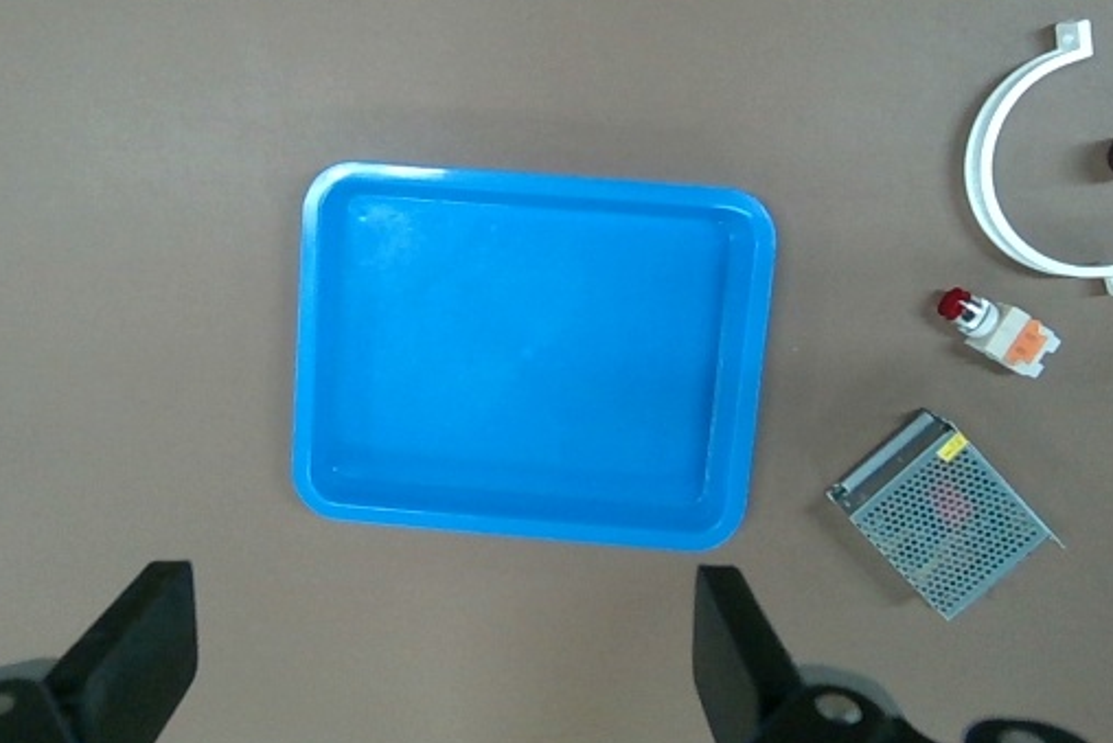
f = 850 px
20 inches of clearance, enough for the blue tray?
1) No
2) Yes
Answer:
2
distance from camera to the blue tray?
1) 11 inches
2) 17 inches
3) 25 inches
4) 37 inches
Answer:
3
